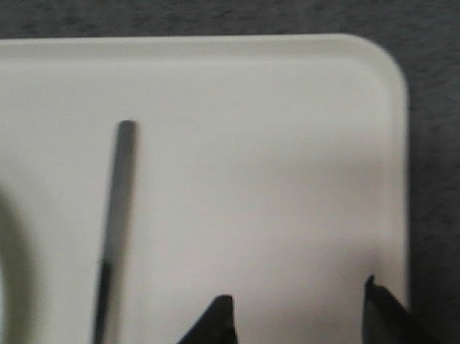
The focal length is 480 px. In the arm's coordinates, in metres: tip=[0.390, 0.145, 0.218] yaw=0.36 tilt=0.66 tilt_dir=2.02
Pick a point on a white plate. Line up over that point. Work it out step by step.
White plate: at (270, 184)
Where the gripper would land: (319, 334)
Gap right in the picture: about -0.020 m
Gap up in the picture: about 0.068 m
Picture right, in the arm's axes = (cos(yaw), sin(yaw)) = (cos(0.36), sin(0.36)) = (0.936, 0.352)
Picture up, in the arm's axes = (-sin(yaw), cos(yaw)) = (-0.352, 0.936)
Move = gap right * picture right + gap up * picture up = -0.020 * (0.936, 0.352) + 0.068 * (-0.352, 0.936) = (-0.043, 0.057) m
Goal = tip + move = (0.390, 0.145) + (-0.043, 0.057) = (0.347, 0.202) m
Distance to move = sqrt((-0.043)^2 + 0.057^2) = 0.071 m
Lined up already (within 0.02 m)? 0.071 >= 0.02, so no
